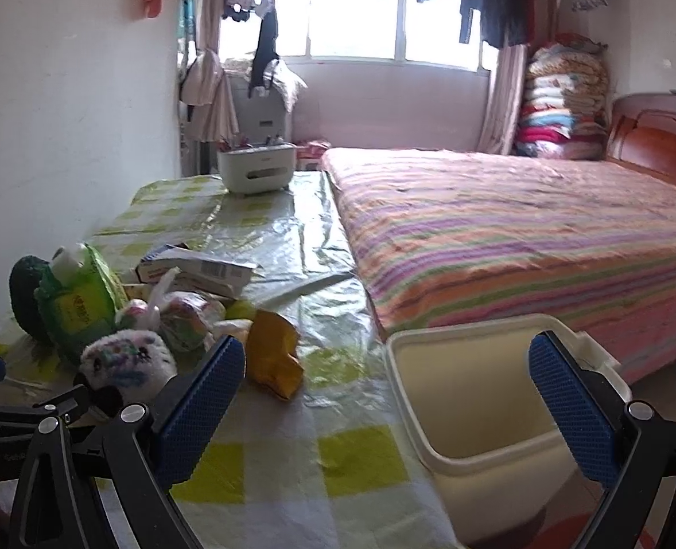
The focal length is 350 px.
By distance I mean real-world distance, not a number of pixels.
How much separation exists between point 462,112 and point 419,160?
1809 millimetres

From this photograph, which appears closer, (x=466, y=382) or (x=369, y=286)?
(x=466, y=382)

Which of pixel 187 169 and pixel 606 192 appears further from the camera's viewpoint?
pixel 187 169

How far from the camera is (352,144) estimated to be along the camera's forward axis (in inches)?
109.21

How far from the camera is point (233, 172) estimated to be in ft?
2.767

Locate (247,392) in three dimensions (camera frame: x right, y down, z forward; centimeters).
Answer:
(-8.0, 10.3, 29.0)

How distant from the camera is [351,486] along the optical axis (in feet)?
0.677

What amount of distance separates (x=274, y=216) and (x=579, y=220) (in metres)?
0.701

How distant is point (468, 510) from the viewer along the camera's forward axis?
0.814 ft

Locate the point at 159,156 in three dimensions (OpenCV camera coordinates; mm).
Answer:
(-835, -513, 1408)

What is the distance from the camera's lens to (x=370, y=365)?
0.318 metres

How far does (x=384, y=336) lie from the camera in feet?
1.433

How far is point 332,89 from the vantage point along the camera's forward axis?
2556 mm

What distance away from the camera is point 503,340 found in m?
0.352

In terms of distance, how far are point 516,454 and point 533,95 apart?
3004mm

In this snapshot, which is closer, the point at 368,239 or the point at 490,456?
the point at 490,456

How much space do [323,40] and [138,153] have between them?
1949 mm
